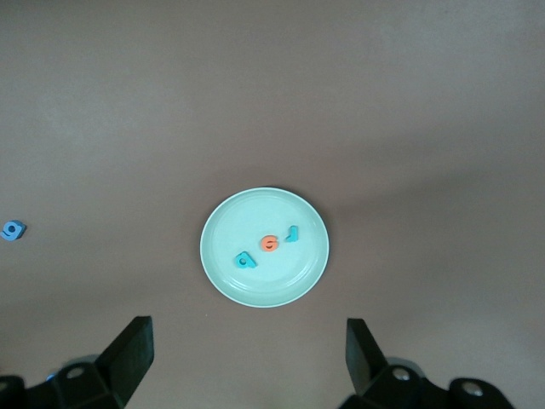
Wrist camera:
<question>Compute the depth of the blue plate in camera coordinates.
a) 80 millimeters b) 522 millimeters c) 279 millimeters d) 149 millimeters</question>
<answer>b</answer>
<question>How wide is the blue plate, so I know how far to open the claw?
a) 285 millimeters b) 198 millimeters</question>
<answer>b</answer>
